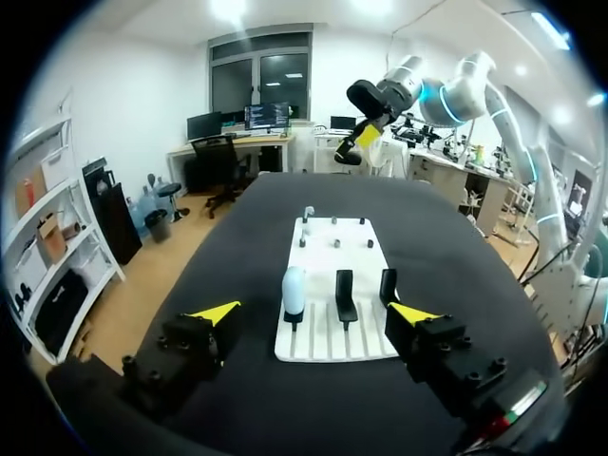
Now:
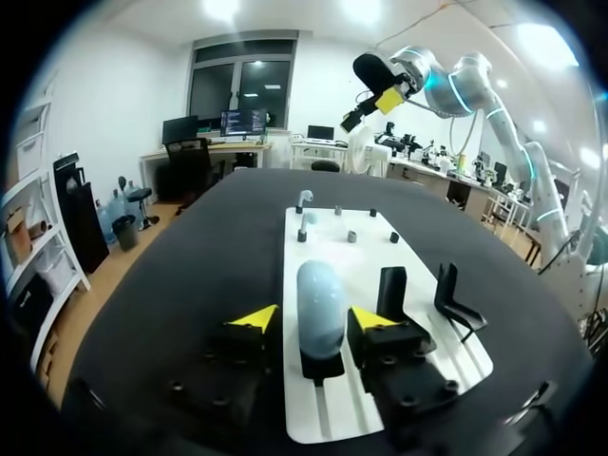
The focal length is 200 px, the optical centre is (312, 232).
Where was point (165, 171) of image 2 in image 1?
[193, 165]
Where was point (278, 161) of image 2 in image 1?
[303, 151]
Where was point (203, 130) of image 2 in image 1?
[228, 124]
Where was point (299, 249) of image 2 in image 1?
[299, 252]
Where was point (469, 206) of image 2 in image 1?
[488, 198]
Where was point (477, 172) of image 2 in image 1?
[497, 163]
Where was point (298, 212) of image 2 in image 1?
[304, 222]
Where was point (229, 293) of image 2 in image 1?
[254, 280]
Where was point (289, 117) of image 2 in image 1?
[311, 108]
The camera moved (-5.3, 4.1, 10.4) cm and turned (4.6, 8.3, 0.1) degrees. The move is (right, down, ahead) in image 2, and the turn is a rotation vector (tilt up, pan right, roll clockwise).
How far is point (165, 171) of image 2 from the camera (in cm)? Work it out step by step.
Match in image 1: (193, 165)
Lens distortion: too large to triangulate
Depth: about 196.9 cm
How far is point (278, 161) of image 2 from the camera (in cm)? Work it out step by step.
Match in image 1: (303, 151)
Lens distortion: small
Without the rotation = (303, 151) rotated by (-4.6, -8.3, -0.1) degrees = (274, 168)
Parallax in y = 168 - 161 = 7 px, too small to triangulate
Depth: about 242.7 cm
